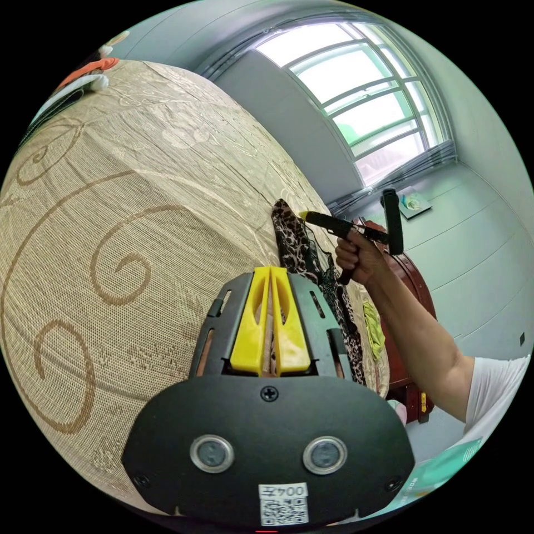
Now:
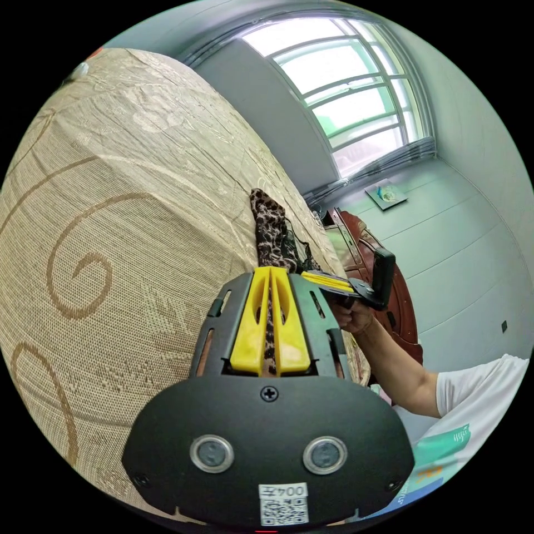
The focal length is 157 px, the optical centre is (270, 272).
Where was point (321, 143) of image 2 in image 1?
[344, 152]
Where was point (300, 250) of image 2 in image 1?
[322, 259]
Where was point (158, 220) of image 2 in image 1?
[191, 229]
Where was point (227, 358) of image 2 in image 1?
on the gripper
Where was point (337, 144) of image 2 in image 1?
[359, 152]
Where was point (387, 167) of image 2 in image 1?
[411, 174]
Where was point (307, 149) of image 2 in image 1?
[330, 159]
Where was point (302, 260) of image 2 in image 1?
[324, 270]
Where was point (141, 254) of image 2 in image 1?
[176, 257]
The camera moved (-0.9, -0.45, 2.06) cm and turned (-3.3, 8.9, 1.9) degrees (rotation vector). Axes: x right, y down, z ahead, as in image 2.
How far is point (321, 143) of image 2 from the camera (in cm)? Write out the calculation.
Same point in image 1: (344, 152)
Lens distortion: too large to triangulate
Depth ~ 175.4 cm
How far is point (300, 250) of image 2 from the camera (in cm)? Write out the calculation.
Same point in image 1: (322, 259)
Lens distortion: small
Without the rotation = (322, 259) rotated by (3.3, -8.9, -1.9) degrees = (296, 249)
Parallax in x = 296 - 300 = -4 px, too small to triangulate
Depth ~ 61.9 cm
